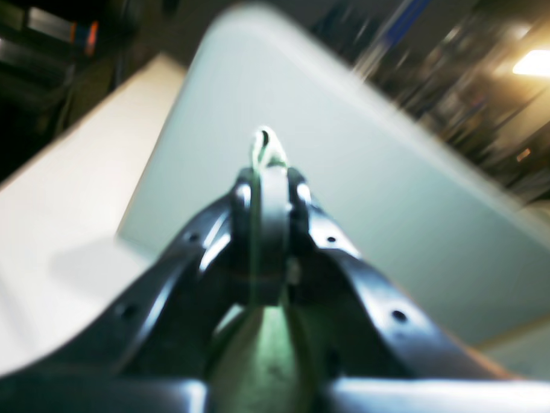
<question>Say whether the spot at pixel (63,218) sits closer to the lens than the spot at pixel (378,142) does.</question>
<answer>no</answer>
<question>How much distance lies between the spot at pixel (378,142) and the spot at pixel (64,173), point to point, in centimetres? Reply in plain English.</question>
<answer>It's about 63.9 cm.</answer>
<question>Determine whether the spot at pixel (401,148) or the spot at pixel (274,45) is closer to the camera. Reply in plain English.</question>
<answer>The spot at pixel (274,45) is nearer.</answer>
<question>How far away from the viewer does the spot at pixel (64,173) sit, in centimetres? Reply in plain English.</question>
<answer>About 68.8 cm from the camera.</answer>
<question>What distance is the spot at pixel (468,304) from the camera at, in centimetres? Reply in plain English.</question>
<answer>Depth: 62.8 cm.</answer>
